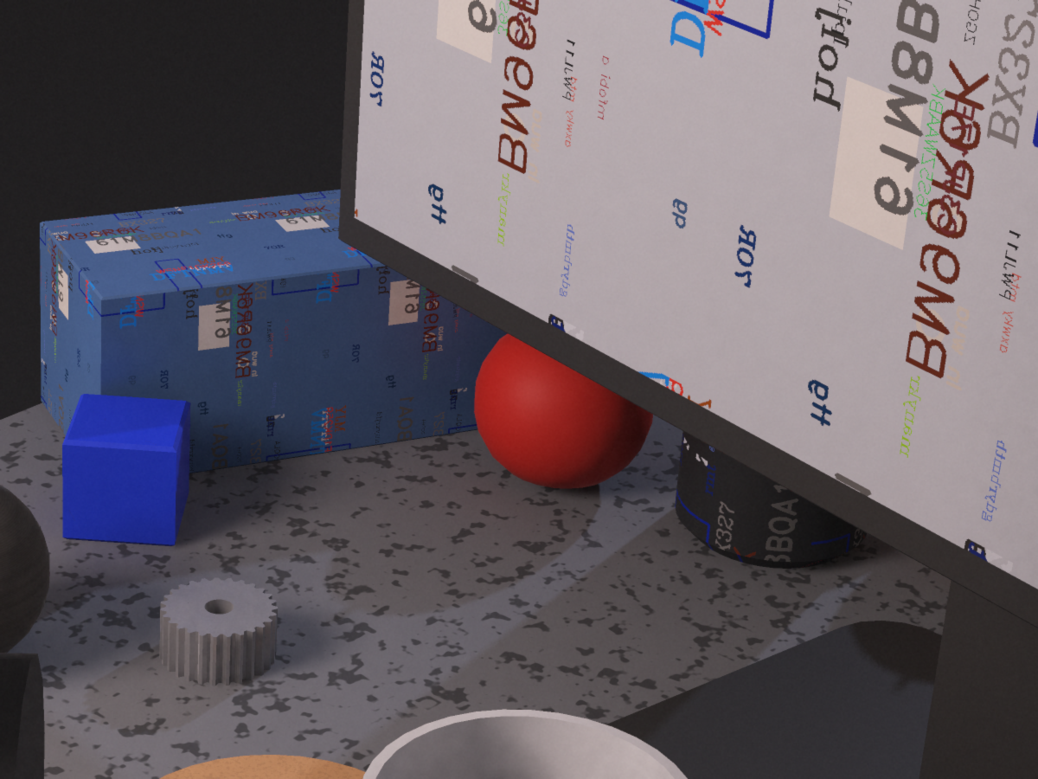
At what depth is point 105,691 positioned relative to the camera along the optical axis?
81.4 centimetres

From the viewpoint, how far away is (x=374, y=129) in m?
0.89

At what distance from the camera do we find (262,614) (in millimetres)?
827

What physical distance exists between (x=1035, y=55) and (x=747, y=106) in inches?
4.14

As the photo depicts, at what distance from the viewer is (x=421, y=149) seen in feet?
2.85

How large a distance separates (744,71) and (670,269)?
71mm

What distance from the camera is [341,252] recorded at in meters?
0.95

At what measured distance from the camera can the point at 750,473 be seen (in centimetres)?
89.4

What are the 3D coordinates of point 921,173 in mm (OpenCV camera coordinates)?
(106, -57, 702)

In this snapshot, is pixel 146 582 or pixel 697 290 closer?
pixel 697 290

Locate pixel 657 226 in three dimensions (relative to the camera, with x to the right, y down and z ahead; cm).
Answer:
(4.1, -4.8, 78.8)

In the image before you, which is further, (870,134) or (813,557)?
(813,557)

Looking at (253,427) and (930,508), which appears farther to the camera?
(253,427)

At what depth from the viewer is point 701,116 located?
762 mm

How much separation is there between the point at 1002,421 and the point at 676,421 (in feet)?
0.42

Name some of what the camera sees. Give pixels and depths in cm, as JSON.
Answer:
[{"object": "block", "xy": [125, 470], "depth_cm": 88.4}]

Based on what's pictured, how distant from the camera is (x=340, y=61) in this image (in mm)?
3796

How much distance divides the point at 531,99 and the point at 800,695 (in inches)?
7.92
